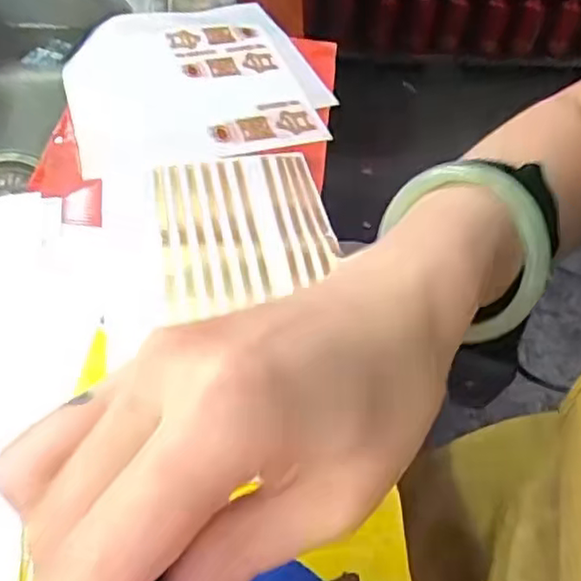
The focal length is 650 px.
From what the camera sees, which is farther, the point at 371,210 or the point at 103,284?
the point at 371,210

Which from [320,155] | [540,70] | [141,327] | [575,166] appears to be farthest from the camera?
[540,70]

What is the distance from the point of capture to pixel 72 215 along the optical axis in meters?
0.47

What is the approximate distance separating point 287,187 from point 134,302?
154mm

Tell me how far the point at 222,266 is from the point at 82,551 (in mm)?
313

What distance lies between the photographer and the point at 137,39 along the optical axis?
0.61m

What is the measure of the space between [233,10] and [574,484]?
58.7 cm

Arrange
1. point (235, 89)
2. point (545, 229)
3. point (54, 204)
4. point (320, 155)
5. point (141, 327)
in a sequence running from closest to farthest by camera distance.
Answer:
1. point (545, 229)
2. point (141, 327)
3. point (54, 204)
4. point (320, 155)
5. point (235, 89)

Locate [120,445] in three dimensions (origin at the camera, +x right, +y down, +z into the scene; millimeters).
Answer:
(-39, 35, 149)

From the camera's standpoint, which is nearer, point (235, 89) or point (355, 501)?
point (355, 501)

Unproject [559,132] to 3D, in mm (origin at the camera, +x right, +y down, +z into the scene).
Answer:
(128, -75, 310)

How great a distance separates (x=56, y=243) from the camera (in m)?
0.45

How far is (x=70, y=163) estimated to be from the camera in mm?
506

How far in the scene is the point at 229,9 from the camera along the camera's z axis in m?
0.67

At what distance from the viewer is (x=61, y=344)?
39.2 centimetres

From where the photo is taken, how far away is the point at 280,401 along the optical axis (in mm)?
150

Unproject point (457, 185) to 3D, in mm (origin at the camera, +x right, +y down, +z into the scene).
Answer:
(69, -43, 269)

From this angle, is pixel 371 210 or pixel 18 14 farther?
pixel 371 210

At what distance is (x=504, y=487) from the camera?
43.6cm

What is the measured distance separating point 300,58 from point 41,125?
0.33 m

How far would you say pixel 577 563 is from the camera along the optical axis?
0.21 metres

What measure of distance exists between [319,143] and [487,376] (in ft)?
0.97

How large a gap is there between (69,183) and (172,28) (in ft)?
0.80
